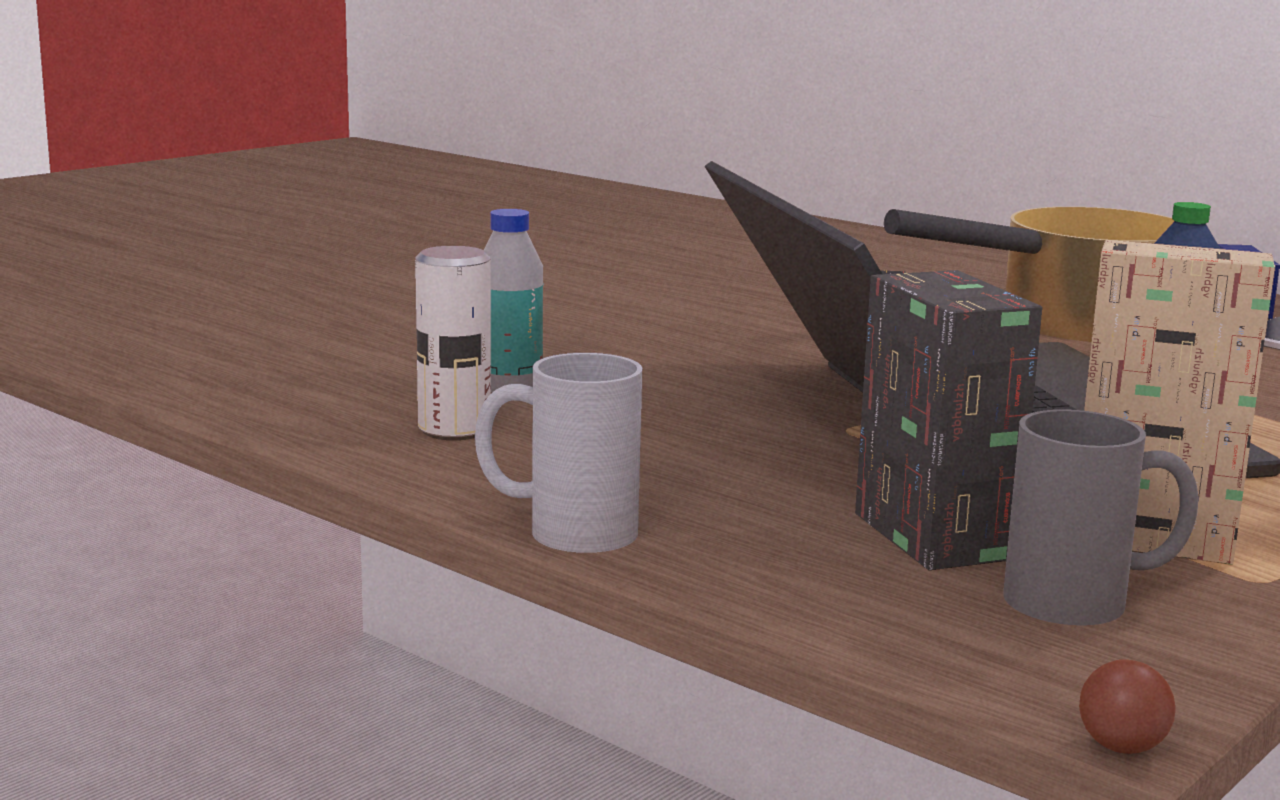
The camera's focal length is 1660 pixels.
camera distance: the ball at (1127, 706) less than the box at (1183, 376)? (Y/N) Y
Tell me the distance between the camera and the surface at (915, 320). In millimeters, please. 978
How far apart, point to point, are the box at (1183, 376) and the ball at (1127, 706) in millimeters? 291
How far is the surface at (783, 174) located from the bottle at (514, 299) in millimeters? 875
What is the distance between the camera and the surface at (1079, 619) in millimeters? 917
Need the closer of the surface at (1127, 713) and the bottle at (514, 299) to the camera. surface at (1127, 713)
